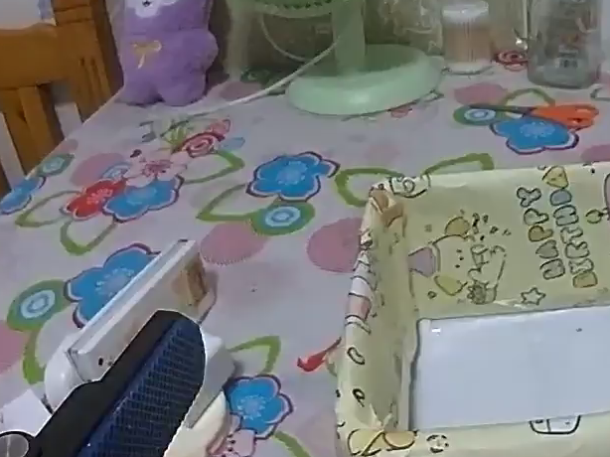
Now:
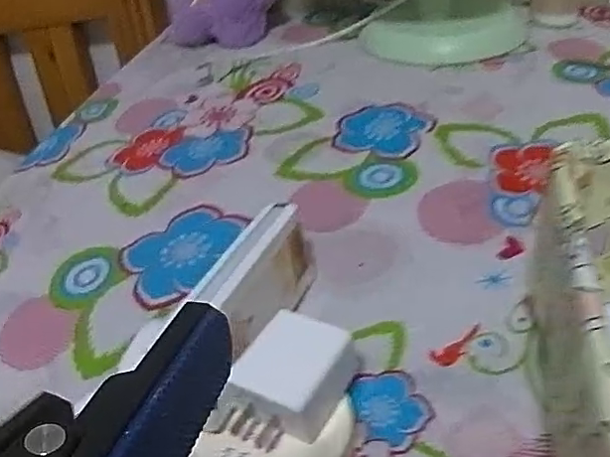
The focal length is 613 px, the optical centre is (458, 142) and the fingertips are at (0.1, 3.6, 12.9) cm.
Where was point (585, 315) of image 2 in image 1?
[344, 315]
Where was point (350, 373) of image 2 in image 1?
[226, 375]
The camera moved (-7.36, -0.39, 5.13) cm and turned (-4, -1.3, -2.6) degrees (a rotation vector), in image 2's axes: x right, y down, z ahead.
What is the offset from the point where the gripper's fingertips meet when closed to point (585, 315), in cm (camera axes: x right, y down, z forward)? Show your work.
In image 1: (344, 315)
Lens distortion: small
Without the rotation = (344, 315) rotated by (4, 1.3, 2.6) degrees = (354, 264)
Disparity in x = 354 - 585 = -231 px
Pixels from centre = 354 - 458 = -104 px
Depth = (focal length · move right - pixels from centre · move ahead) / disparity = (613 · (-7.36) - (-104) · 5.13) / (-231) = (-4511.68 - (-533.52)) / (-231) = -3978.16 / (-231) = 17.2 cm
Right of the camera ≈ 3.7 cm
Down from the camera ≈ 5.1 cm
Offset = (right, down, depth) - fingertips = (3.7, 5.1, 17.2) - (0.1, 3.6, 12.9) = (3.6, 1.5, 4.3) cm
Between the fingers? no
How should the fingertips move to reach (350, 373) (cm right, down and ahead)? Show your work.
In image 1: (226, 375)
Lens distortion: too large to triangulate
Estimated depth ≈ 24.5 cm
Right of the camera ≈ -4.6 cm
Down from the camera ≈ 9.8 cm
Offset = (right, down, depth) - fingertips = (-4.6, 9.8, 24.5) - (0.1, 3.6, 12.9) = (-4.7, 6.2, 11.6) cm
Between the fingers? no
